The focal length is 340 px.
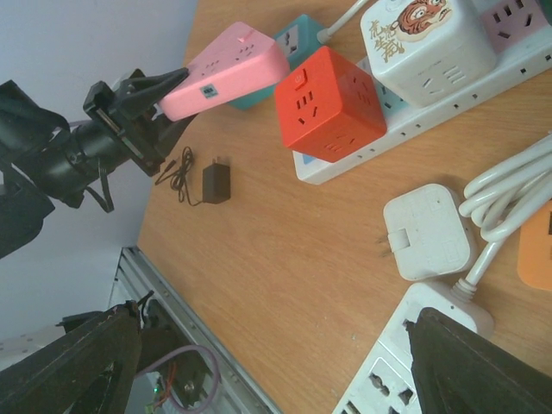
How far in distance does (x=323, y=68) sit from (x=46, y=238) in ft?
2.140

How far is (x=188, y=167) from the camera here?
1.855 feet

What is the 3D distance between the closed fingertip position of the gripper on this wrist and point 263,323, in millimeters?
303

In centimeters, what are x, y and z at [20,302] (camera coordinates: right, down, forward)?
(-49.5, 19.1, 65.5)

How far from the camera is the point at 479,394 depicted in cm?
6.3

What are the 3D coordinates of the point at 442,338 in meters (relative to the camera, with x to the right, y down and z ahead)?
(0.038, 0.030, 0.076)

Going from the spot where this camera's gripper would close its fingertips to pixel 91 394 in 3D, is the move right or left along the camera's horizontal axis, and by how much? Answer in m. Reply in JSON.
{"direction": "left", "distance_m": 0.043}

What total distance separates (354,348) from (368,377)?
4.6 centimetres

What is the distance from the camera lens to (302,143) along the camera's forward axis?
259 mm

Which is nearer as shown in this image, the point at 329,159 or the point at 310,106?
the point at 310,106

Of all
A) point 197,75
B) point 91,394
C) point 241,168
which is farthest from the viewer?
point 241,168

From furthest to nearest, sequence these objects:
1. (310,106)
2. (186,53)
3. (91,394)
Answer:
(186,53) → (310,106) → (91,394)

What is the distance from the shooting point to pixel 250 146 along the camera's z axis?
45.0 centimetres

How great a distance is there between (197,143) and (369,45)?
397 mm

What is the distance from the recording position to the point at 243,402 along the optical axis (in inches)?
15.12

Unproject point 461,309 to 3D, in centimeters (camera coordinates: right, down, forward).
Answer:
(11.6, 6.4, 20.6)

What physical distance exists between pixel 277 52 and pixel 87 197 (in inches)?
21.68

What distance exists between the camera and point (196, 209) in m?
0.535

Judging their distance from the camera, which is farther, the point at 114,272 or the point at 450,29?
the point at 114,272

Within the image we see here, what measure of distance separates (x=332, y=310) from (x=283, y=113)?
0.183 metres

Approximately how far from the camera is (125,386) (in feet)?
0.279

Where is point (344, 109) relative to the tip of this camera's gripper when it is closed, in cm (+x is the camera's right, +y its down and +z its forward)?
(4.7, -9.8, 13.2)

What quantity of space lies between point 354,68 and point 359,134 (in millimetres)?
51

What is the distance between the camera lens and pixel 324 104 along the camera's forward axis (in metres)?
0.237

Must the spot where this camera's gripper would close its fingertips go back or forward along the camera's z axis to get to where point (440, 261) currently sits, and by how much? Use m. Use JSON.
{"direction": "forward", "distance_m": 0.137}

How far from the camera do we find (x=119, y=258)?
0.751 metres

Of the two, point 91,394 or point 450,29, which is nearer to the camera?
point 91,394
